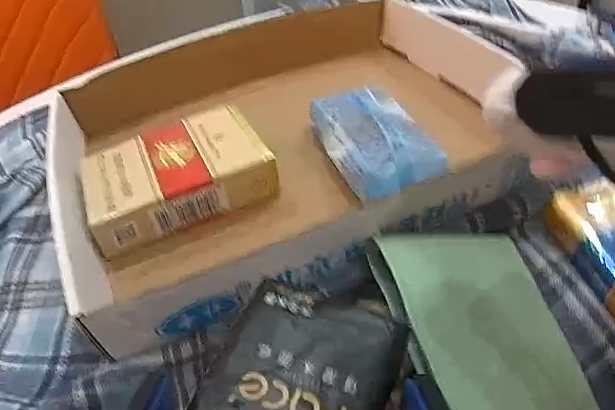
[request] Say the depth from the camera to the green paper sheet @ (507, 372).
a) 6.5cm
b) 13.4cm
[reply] b
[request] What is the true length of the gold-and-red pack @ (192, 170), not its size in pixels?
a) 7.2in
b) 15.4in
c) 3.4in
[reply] c
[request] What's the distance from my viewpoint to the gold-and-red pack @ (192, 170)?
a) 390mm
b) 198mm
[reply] b
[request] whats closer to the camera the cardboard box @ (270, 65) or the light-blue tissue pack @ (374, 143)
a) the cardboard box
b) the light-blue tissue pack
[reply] b
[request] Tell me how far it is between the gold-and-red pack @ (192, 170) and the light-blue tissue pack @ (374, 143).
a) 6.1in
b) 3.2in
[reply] b
